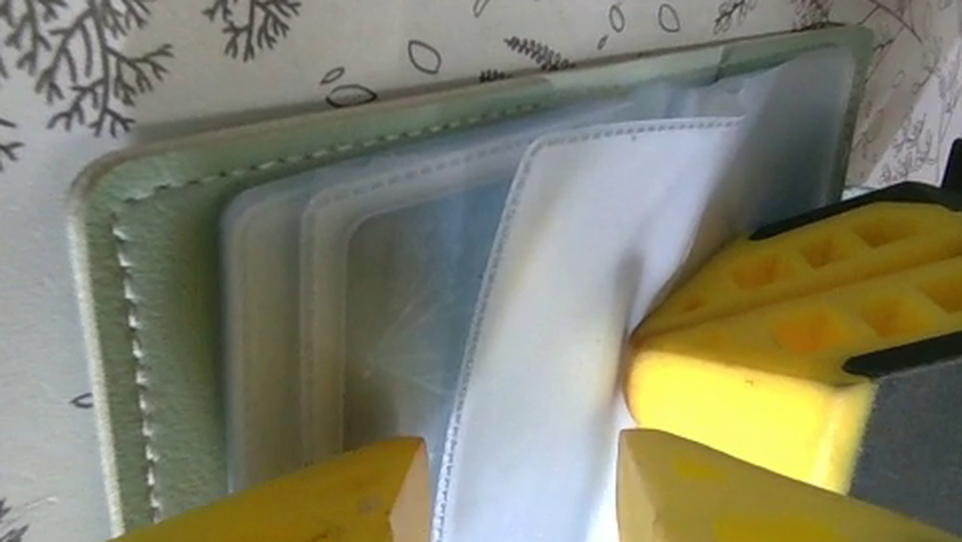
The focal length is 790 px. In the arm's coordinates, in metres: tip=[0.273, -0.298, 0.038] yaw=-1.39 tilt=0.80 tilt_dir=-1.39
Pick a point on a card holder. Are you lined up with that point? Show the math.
Card holder: at (164, 285)
Going straight down, the gripper lands at: (429, 403)
Error right in the image ≈ -0.028 m
Error up in the image ≈ 0.031 m
Image right, in the arm's axes = (cos(yaw), sin(yaw)) = (cos(-1.39), sin(-1.39)) = (0.180, -0.984)
Image up, in the arm's axes = (-sin(yaw), cos(yaw)) = (0.984, 0.180)
Move = error right × image right + error up × image up = -0.028 × (0.180, -0.984) + 0.031 × (0.984, 0.180) = (0.025, 0.033) m
Target = tip + move = (0.273, -0.298) + (0.025, 0.033) = (0.298, -0.265) m
Distance to move = √(0.025² + 0.033²) = 0.041 m
Lined up (within 0.02 m)? 0.041 ≥ 0.02, so no
